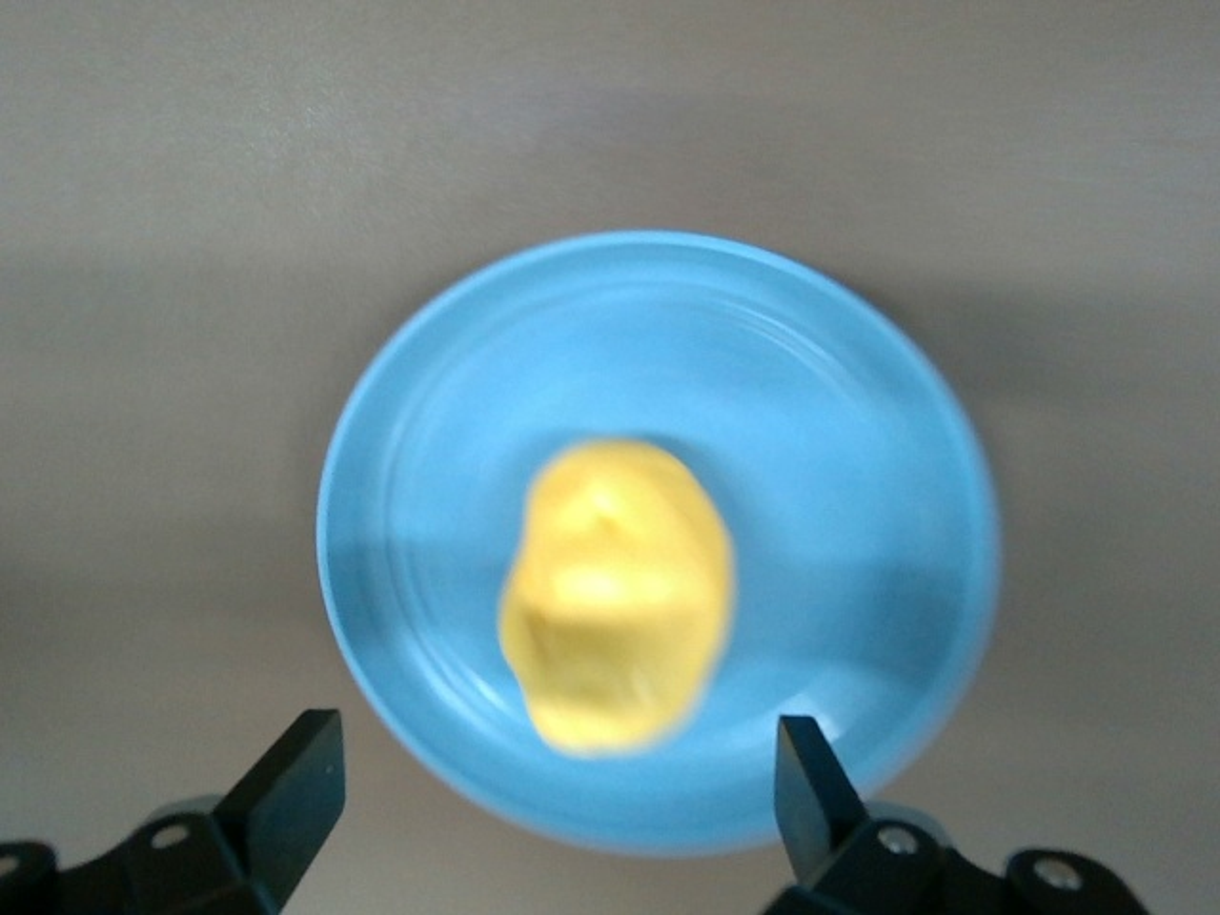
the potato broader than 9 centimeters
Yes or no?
no

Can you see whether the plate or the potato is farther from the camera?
the plate

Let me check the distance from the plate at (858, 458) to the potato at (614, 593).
8.5 centimeters

